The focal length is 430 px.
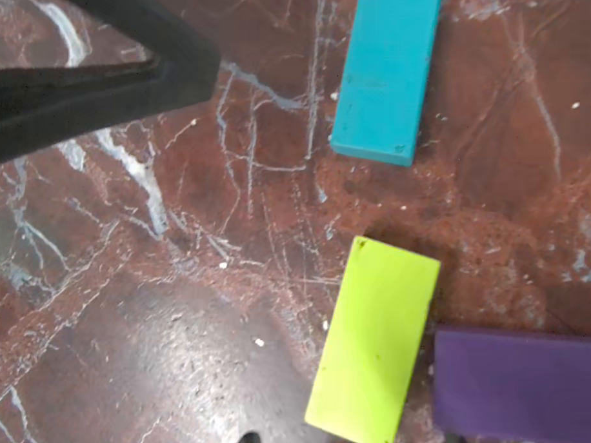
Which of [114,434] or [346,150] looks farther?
[114,434]

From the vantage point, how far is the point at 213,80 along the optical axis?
12.3cm

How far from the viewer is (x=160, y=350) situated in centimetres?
17.7

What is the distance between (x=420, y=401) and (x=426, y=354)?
1.5 centimetres

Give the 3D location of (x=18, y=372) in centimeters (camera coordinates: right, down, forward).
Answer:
(-11.0, 5.6, 19.3)

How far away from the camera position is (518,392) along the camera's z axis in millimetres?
129

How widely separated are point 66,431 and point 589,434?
0.19m

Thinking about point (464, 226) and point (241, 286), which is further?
point (241, 286)

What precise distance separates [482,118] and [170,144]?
0.12m

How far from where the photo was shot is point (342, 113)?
5.91 inches

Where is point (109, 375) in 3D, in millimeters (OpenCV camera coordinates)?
(-71, 55, 182)

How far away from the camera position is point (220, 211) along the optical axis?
17.5cm

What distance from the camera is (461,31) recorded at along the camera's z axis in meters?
0.16

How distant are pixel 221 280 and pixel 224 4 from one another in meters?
0.10

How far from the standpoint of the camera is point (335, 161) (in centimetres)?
16.5

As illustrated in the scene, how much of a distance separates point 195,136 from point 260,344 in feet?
0.27

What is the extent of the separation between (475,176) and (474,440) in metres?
0.09

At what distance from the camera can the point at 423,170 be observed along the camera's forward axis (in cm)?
15.6

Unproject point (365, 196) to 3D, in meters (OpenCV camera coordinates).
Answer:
(0.027, -0.009, 0.161)

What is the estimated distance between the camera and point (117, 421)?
0.18 m
